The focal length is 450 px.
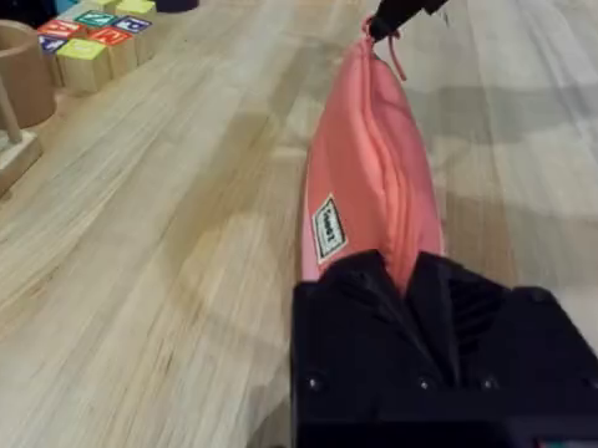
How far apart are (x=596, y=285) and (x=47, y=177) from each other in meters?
0.375

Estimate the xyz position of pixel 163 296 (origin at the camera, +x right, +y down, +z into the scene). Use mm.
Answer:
(-76, 41, 252)

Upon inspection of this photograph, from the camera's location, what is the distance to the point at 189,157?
1.113 ft

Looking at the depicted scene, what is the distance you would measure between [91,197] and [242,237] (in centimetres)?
10.4

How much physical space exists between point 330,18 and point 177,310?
44.9 centimetres

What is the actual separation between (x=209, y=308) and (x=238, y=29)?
36.7 centimetres

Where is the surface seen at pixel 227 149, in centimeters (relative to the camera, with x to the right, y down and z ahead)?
(-5.6, -5.8, 35.2)

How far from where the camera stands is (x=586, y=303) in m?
0.296

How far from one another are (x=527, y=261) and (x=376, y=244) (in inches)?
6.46

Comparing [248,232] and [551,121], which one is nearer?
[248,232]

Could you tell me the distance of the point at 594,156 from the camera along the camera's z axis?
1.385ft

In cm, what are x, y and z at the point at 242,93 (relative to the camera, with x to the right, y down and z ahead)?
(-5.2, -11.8, 41.2)

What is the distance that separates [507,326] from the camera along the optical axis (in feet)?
0.416

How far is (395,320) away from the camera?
0.129m

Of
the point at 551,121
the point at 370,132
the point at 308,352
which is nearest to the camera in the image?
the point at 308,352

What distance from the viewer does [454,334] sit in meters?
0.126

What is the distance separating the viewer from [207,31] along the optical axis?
0.492 metres

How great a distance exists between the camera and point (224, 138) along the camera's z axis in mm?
362

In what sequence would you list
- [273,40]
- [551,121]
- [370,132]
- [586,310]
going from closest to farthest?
[370,132] < [586,310] < [551,121] < [273,40]

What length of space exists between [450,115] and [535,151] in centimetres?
8.1

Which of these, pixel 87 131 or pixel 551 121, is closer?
pixel 87 131

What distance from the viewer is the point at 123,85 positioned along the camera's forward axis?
0.395 m

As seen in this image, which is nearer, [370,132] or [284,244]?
[370,132]
